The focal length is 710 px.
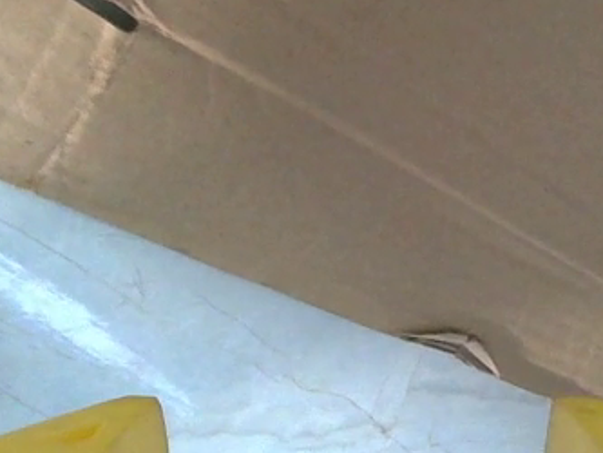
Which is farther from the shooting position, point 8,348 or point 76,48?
point 8,348

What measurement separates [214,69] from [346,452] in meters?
0.138

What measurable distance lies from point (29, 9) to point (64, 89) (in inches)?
0.73

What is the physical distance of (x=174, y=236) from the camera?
0.185 m

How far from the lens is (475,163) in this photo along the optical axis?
0.202m

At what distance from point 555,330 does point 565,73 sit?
3.70 inches

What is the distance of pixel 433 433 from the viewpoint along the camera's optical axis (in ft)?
0.821

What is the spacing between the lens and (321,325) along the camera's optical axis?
0.213 meters

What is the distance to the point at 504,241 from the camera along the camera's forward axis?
0.717 feet

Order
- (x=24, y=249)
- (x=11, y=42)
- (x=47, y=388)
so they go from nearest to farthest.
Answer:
1. (x=11, y=42)
2. (x=24, y=249)
3. (x=47, y=388)

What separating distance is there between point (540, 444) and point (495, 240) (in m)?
0.101

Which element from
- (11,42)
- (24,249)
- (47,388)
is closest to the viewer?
(11,42)

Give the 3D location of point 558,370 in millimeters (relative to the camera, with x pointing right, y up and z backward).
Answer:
(93, -52, -255)

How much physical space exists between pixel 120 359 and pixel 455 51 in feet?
0.398

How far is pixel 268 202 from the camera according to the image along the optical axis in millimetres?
188

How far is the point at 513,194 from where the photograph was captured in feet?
0.692

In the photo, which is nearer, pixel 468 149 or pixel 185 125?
pixel 185 125

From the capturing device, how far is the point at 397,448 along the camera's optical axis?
9.77 inches

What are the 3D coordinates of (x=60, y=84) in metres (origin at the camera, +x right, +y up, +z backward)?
(-0.053, 0.032, -0.159)

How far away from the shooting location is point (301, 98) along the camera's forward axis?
0.177m

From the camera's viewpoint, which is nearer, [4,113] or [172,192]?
[4,113]

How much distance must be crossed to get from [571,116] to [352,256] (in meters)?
0.077

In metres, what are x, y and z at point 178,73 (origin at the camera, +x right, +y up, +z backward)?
(-0.028, 0.036, -0.165)
